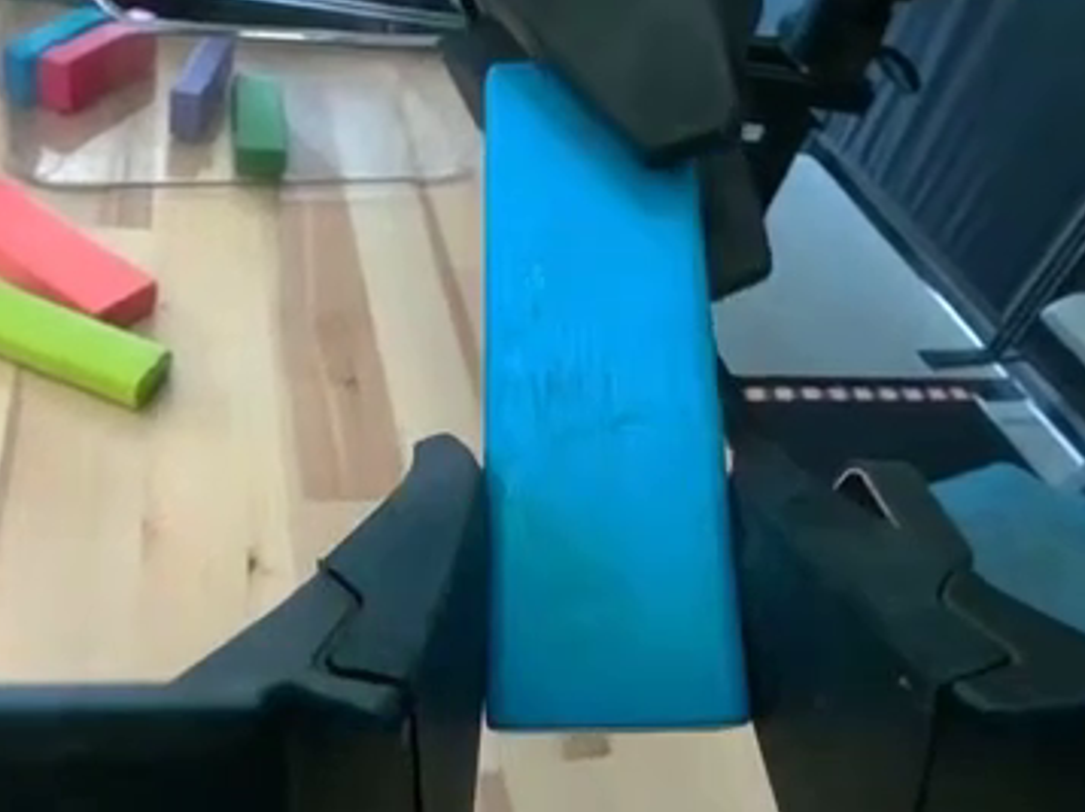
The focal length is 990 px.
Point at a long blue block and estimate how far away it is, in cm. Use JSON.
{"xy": [615, 621], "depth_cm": 9.2}
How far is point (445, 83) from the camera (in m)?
0.599
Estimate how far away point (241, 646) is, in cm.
6.3
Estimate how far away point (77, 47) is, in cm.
47.1
